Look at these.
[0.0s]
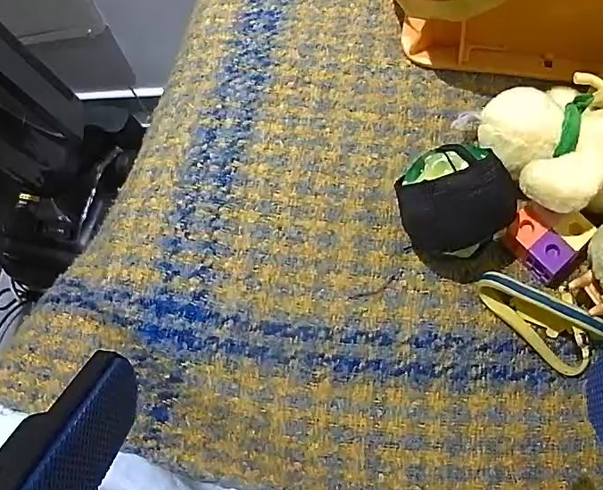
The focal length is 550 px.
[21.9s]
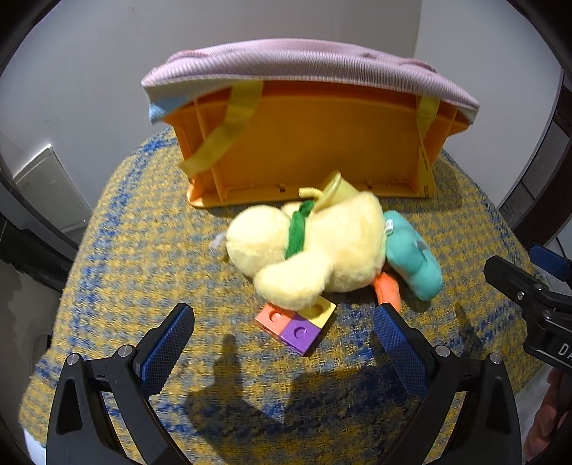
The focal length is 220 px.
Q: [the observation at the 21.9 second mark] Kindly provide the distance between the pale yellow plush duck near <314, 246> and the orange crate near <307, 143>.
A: 0.095 m
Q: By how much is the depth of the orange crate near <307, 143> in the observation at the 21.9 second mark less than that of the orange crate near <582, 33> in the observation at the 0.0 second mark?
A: 0.112 m
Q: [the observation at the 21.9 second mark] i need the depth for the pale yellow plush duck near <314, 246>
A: 0.136 m
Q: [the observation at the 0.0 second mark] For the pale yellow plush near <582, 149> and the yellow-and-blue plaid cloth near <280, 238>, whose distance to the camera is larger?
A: the yellow-and-blue plaid cloth
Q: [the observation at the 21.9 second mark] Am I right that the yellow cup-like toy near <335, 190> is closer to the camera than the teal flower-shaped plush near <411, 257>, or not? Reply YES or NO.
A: NO
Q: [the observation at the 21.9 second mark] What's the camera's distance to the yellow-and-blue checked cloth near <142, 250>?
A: 0.183 m
